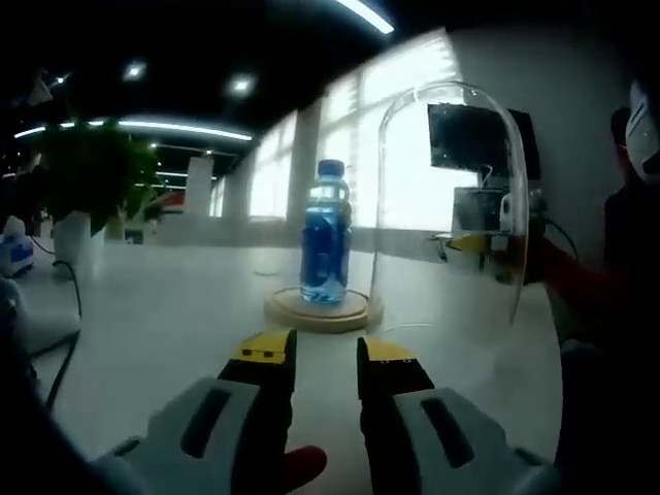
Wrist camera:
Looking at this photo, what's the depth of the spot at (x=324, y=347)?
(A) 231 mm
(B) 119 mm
A
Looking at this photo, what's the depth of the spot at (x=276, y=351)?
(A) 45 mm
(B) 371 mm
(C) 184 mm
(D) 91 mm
D
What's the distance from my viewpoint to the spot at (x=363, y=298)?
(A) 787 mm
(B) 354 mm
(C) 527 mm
B
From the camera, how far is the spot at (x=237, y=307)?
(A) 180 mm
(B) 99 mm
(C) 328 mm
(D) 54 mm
C
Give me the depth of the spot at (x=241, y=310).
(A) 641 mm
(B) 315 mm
B
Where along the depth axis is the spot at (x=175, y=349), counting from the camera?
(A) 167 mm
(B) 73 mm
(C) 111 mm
A
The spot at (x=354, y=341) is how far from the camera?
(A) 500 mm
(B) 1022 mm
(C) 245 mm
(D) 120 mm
C
